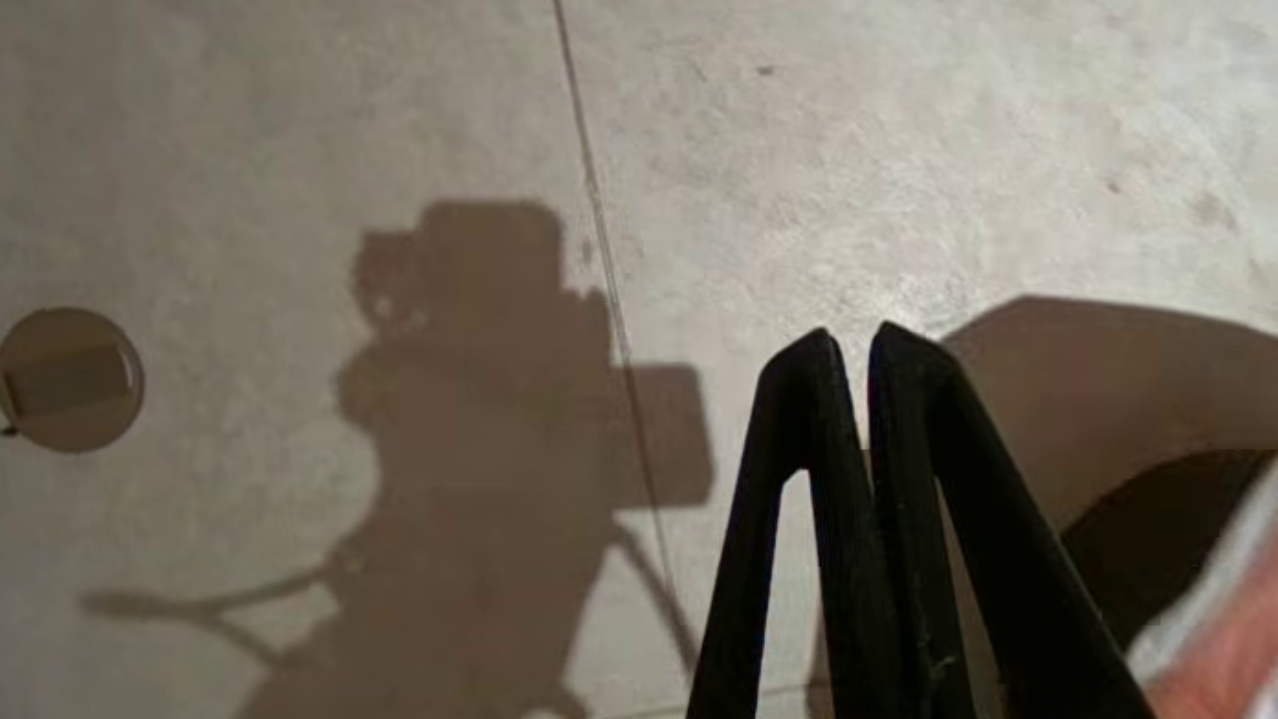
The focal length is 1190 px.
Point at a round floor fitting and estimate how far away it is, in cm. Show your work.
Location: (66, 380)
Edges: (69, 307), (69, 453)
Size in the image = 453 - 307 = 146 px
Real size: about 6.0 cm
Distance from the camera = focal length * real size / size in the image = 1190 * 6.0 / 146 = 48.9 cm
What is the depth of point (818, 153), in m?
0.49
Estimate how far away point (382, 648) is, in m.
0.50
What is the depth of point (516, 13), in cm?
48.0
